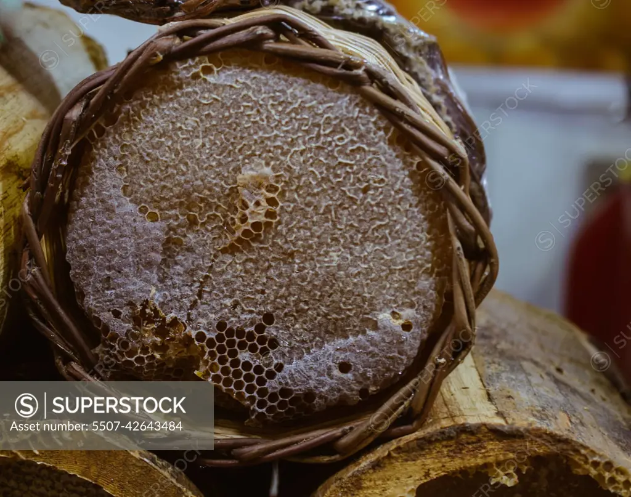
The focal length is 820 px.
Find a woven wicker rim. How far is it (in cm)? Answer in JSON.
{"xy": [313, 56], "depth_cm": 31.4}
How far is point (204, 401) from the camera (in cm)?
34.4
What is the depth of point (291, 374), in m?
0.340
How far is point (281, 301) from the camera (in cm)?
33.7
